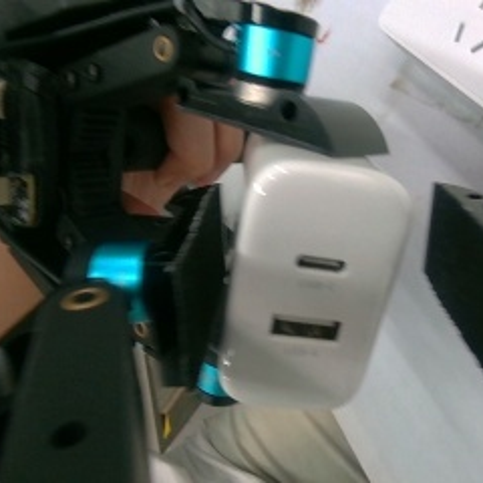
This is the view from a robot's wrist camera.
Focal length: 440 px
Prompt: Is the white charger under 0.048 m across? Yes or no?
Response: Yes.

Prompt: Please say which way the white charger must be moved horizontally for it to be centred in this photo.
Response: left

